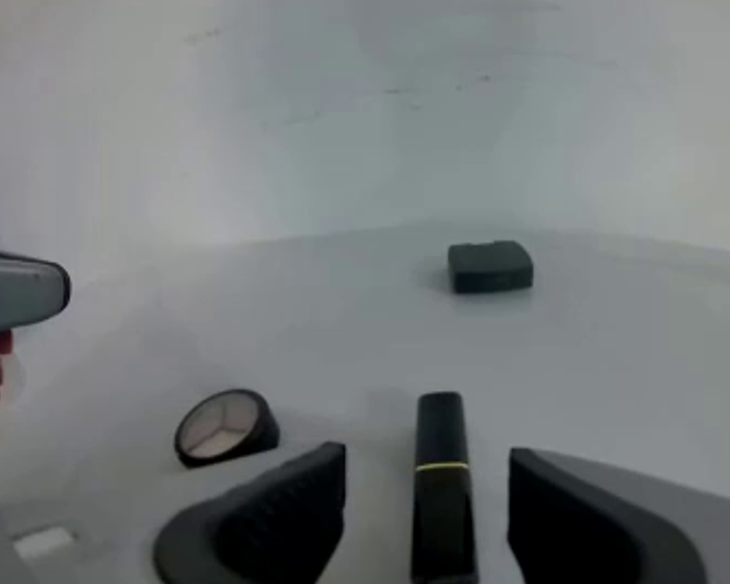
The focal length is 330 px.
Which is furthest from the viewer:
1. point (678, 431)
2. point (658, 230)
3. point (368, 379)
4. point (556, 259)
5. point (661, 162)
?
point (658, 230)

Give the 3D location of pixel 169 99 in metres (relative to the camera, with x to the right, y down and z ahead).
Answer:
(-0.311, -0.288, 0.444)

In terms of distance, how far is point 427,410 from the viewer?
13.0cm

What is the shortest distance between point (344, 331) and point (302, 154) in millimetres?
298

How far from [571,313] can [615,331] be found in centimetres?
3.3

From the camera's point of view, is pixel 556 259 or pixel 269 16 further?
pixel 269 16

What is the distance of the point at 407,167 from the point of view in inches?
15.94

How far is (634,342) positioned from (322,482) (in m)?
0.190

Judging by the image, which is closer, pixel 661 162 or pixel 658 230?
pixel 661 162

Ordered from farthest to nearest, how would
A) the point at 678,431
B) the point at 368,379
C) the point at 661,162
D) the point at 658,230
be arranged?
the point at 658,230, the point at 661,162, the point at 368,379, the point at 678,431

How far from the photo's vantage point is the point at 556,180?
35.7 centimetres

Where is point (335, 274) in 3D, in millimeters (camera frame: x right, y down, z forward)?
(-30, -18, 336)

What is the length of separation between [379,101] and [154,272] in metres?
0.417

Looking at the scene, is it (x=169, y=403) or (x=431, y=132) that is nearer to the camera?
(x=169, y=403)

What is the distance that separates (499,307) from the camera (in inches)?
8.83

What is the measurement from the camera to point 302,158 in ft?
1.431

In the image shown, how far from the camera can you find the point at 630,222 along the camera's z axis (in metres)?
0.348

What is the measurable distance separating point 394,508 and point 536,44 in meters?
0.454

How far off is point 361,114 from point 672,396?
421 millimetres

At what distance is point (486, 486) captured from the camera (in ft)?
0.377

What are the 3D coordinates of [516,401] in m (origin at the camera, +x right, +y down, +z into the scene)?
(0.074, 0.056, 0.148)

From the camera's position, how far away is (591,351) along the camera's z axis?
0.534 ft

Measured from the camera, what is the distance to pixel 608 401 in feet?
0.427
